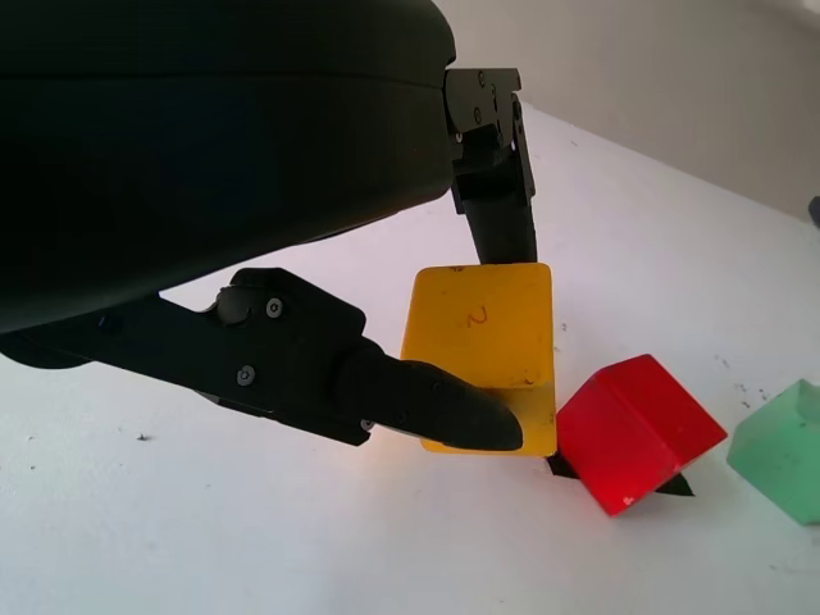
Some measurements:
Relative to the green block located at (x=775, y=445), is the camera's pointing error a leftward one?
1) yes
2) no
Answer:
1
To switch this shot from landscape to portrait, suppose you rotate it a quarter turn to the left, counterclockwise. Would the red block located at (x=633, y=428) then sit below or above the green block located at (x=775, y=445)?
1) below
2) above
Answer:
1
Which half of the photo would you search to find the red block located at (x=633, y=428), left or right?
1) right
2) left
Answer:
1
